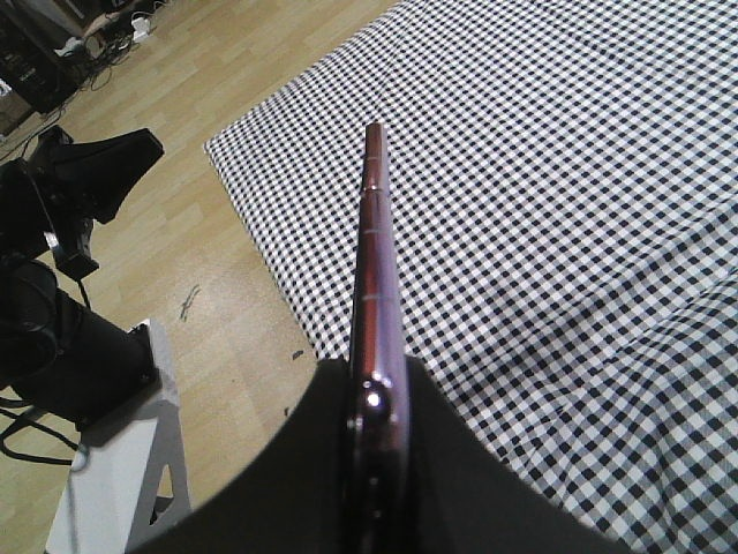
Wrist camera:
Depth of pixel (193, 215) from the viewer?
It's roughly 2068 mm from the lens.

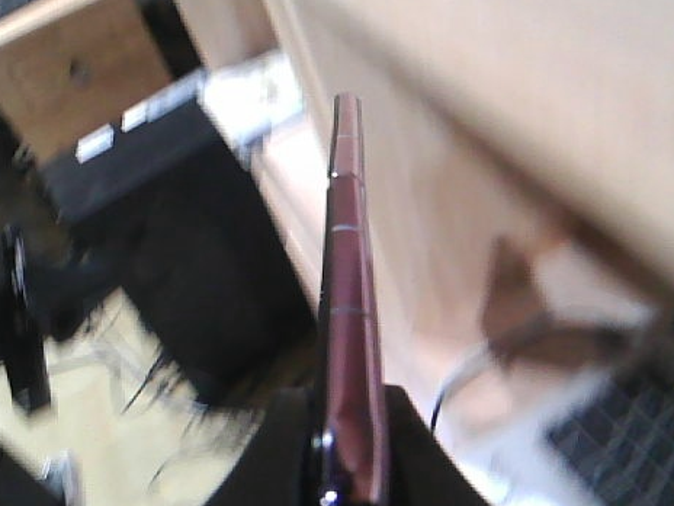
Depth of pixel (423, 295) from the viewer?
It's roughly 573 mm from the lens.

